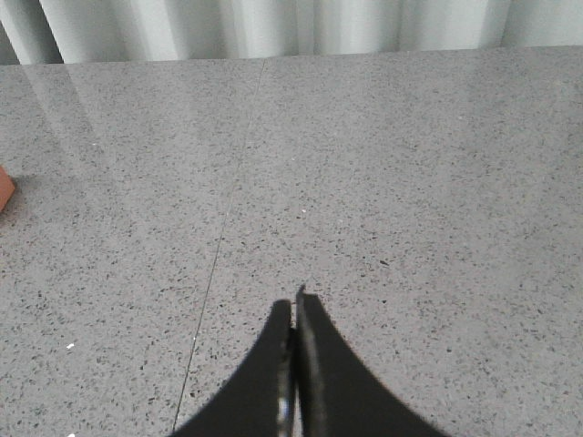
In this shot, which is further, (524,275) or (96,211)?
(96,211)

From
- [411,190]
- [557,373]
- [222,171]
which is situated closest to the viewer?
[557,373]

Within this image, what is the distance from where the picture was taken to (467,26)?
0.568 metres

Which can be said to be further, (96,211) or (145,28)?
(145,28)

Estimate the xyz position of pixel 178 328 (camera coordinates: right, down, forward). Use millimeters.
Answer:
(-70, 77, 290)

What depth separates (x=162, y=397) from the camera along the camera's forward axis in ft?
0.842

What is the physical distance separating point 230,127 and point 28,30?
1.145 ft

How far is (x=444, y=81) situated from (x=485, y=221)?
0.758 ft

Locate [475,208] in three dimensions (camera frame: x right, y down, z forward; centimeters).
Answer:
(14.7, 0.0, 35.6)

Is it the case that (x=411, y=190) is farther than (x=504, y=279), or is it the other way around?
(x=411, y=190)

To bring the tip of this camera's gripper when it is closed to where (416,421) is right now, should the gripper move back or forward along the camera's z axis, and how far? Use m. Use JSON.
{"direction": "back", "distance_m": 0.053}

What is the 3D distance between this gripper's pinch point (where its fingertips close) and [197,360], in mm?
177

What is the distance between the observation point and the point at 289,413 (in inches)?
2.61

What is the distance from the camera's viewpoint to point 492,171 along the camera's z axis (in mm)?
389

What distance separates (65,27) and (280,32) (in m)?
0.281

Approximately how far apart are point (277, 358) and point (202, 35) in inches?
23.28

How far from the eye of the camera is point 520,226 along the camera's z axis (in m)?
0.339

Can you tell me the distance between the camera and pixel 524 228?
33.7 centimetres

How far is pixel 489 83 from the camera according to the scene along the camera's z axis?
1.654 ft

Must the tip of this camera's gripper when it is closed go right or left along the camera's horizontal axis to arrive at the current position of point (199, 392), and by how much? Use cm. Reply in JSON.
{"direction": "left", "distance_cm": 5.3}

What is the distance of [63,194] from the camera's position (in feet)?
1.313

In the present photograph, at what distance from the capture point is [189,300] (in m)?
0.305

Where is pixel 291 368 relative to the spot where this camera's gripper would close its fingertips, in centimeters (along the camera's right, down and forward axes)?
(-0.3, -0.2, -3.2)

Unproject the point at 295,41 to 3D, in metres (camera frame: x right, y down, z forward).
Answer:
(0.009, -0.224, 0.607)

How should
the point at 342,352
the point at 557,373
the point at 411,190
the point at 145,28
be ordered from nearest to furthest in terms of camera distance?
1. the point at 342,352
2. the point at 557,373
3. the point at 411,190
4. the point at 145,28

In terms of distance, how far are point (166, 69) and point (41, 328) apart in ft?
1.265

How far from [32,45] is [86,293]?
0.456 metres
